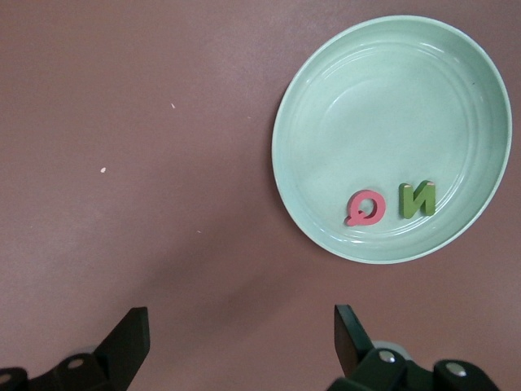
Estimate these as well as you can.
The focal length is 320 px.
### If the gripper moved a little to the right in this view, would it get closer to the green letter at <422, 197>?
yes

### If the camera were level and pointing due north, would the plate at <400, 102> be toward the west or east?
east

### Do you disagree or agree: the gripper isn't to the left of the green letter at <422, 197> in the wrist camera image.
disagree

